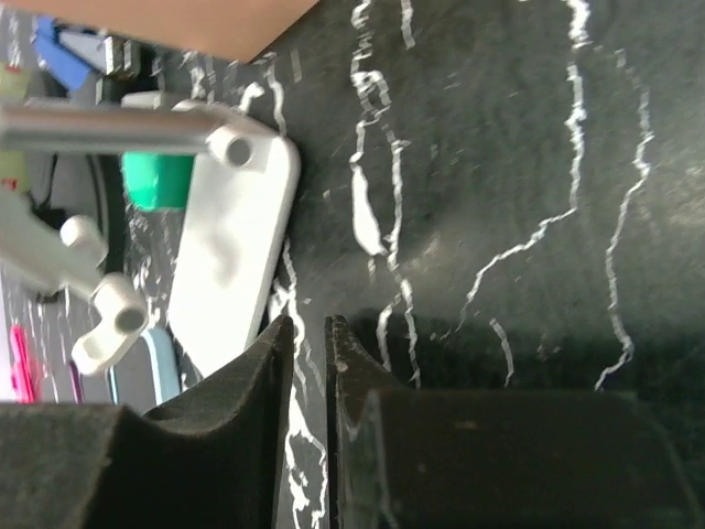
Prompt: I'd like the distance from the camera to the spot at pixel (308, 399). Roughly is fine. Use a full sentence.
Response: Relative to the camera, the spot at pixel (308, 399) sits at a depth of 17 centimetres.

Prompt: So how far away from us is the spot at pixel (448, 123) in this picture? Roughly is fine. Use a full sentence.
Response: In camera coordinates, the spot at pixel (448, 123) has a depth of 12 centimetres.

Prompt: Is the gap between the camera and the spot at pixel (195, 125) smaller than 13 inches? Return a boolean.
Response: true

